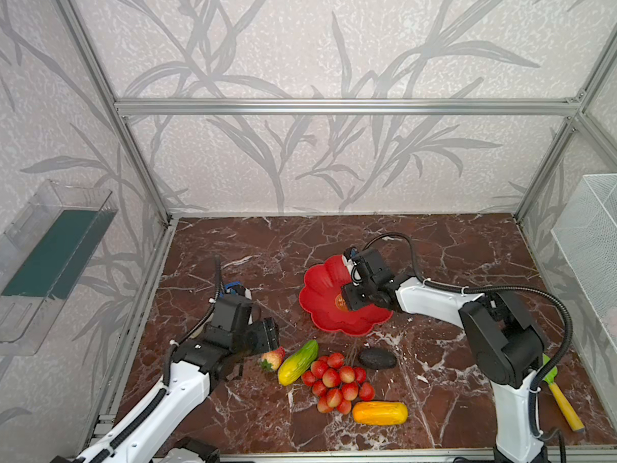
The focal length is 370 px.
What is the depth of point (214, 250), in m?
1.15
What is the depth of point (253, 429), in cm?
82.4
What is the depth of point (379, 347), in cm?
94.9
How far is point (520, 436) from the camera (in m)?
0.61
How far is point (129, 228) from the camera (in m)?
1.08
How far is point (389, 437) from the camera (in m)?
0.81
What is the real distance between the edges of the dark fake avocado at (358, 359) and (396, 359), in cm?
9.0
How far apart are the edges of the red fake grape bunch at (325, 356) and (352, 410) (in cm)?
12.9
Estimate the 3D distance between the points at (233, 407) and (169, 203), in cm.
70.6
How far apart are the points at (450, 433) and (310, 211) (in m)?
0.77
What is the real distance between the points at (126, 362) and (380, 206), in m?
0.87
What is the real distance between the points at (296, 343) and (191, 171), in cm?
61.2
